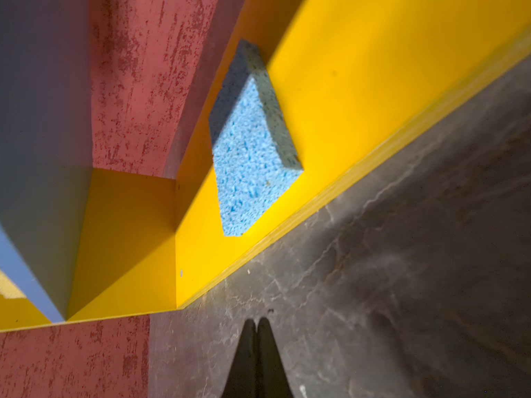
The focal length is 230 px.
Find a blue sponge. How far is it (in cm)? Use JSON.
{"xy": [258, 168], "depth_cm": 13.4}
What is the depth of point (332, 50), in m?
0.112
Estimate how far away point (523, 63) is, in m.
0.065
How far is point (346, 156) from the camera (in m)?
0.101
